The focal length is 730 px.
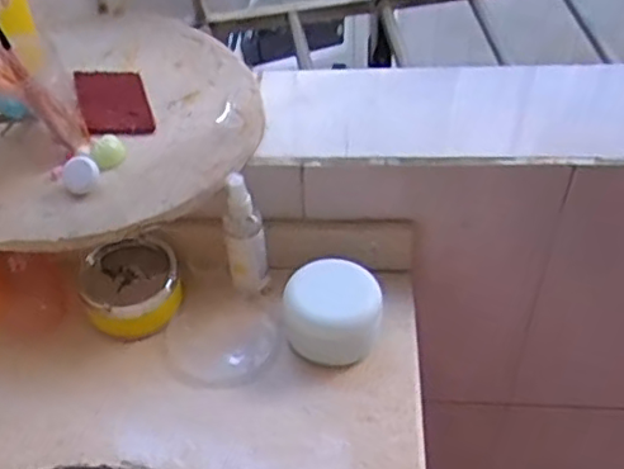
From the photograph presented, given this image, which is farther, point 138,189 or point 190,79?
point 190,79

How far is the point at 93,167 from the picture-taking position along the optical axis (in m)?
0.658

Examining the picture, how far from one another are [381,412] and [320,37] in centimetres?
56.9

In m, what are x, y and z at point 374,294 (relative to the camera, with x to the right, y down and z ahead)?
(0.057, 0.056, 0.681)

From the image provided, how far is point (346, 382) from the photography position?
678 mm

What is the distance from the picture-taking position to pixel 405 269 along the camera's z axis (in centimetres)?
77.8

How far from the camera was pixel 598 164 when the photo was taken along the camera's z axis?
0.701 metres

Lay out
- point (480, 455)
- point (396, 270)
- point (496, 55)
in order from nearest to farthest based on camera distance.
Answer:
point (396, 270), point (480, 455), point (496, 55)

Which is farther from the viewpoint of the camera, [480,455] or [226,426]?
[480,455]

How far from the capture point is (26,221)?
635 mm

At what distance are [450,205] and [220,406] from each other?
0.297 m

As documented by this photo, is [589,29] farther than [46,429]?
Yes

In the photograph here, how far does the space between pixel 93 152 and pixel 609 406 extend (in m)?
0.712

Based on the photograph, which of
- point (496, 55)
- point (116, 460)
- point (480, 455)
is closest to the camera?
point (116, 460)

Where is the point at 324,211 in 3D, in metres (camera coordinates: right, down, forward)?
(0.011, -0.024, 0.739)

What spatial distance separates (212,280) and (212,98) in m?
0.193

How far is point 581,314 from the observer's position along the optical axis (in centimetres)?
86.8

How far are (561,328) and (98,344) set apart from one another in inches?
20.97

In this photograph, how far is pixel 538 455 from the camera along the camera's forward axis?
1007 millimetres

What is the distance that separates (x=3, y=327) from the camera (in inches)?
26.98

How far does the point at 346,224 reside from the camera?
2.452ft

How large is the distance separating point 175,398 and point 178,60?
0.385 m

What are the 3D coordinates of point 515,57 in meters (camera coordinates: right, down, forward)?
(0.308, -0.270, 1.144)
